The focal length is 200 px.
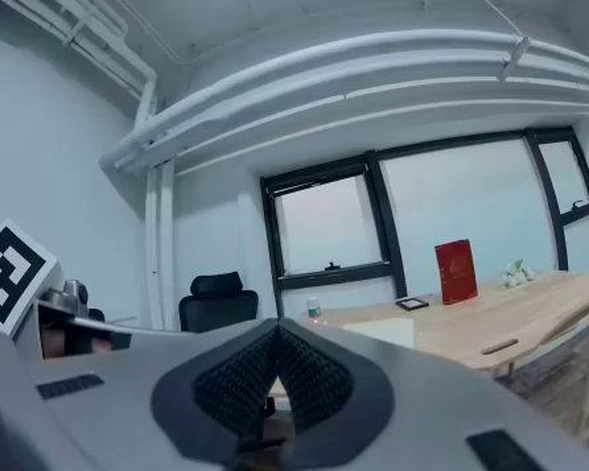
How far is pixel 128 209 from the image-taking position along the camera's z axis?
54.40 inches

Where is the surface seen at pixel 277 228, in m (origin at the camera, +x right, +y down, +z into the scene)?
(-0.132, -0.052, 1.590)

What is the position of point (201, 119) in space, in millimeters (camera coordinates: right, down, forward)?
(-600, -752, 1081)

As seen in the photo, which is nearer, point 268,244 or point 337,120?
point 337,120

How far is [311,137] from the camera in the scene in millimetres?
1296

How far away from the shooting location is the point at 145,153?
1218 mm

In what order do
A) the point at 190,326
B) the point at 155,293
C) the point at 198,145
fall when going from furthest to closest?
the point at 198,145 → the point at 155,293 → the point at 190,326

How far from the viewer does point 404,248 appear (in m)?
1.361

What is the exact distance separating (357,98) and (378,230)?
3.064 ft

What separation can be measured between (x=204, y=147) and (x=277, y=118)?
0.618 metres

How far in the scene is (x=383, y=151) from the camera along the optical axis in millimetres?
1428

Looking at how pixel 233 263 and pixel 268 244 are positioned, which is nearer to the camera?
pixel 233 263

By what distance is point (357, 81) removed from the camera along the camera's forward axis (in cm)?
93.7

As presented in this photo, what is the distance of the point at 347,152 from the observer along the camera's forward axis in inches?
56.02

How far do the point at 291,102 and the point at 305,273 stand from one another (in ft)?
3.898

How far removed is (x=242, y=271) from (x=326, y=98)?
1.233 metres

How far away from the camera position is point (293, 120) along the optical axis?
1.250 meters

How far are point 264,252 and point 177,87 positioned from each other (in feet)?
6.237

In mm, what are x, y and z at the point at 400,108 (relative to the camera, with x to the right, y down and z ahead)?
(770, -878, 1168)

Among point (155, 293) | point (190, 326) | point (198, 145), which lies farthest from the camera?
point (198, 145)

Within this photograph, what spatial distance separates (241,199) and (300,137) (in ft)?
2.014

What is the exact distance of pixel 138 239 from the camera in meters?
1.442
